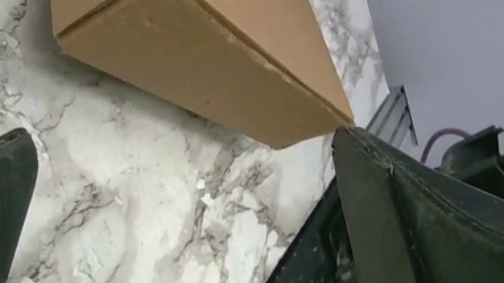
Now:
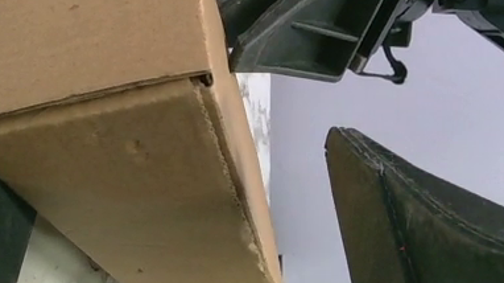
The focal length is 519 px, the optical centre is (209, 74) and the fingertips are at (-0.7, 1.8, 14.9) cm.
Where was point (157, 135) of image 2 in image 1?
[157, 11]
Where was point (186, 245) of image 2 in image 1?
[225, 80]
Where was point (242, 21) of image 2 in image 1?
out of view
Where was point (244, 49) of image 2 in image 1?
out of view
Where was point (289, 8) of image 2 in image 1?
out of view
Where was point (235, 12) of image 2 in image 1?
out of view
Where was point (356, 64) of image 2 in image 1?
out of view
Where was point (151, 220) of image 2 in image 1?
[190, 69]
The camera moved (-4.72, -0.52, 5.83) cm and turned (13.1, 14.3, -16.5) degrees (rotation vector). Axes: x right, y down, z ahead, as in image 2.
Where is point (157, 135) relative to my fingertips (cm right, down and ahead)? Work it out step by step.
Same point in image 1: (157, 11)
Lens distortion: small
Corrected for the turn = (157, 11) rotated by (-13.1, -14.3, 16.5) degrees = (26, 97)
Disparity in x = 26 - 157 = -131 px
Pixels from centre = 26 - 209 = -183 px
Depth = (focal length * move right - pixels from centre * move ahead) / disparity = (519 * (-4.72) - (-183) * 5.83) / (-131) = (-2449.68 - (-1066.89)) / (-131) = -1382.79 / (-131) = 10.6 cm
Right of the camera = (x - centre x) * depth / focal length = (157 - 209) * 10.6 / 519 = -1.1 cm
Down from the camera = (y - centre y) * depth / focal length = (135 - 74) * 10.6 / 519 = 1.2 cm
Offset = (right, down, depth) - fingertips = (-1.1, 1.2, 10.6) - (-0.7, 1.8, 14.9) = (-0.4, -0.6, -4.3) cm
Would the fingertips close on that exact spot? no
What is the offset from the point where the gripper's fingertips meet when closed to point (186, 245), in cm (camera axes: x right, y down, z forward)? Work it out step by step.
Same point in image 1: (225, 80)
Lens distortion: small
Corrected for the turn = (225, 80) rotated by (-13.1, -14.3, 16.5) degrees = (73, 187)
Disparity in x = 73 - 186 = -113 px
Pixels from centre = 73 - 209 = -136 px
Depth = (focal length * move right - pixels from centre * move ahead) / disparity = (519 * (-4.72) - (-136) * 5.83) / (-113) = (-2449.68 - (-792.88)) / (-113) = -1656.8 / (-113) = 14.7 cm
Right of the camera = (x - centre x) * depth / focal length = (186 - 209) * 14.7 / 519 = -0.7 cm
Down from the camera = (y - centre y) * depth / focal length = (245 - 74) * 14.7 / 519 = 4.8 cm
Offset = (right, down, depth) - fingertips = (-0.7, 4.8, 14.7) - (-0.7, 1.8, 14.9) = (0.0, 3.0, -0.2) cm
Would the fingertips close on that exact spot? maybe
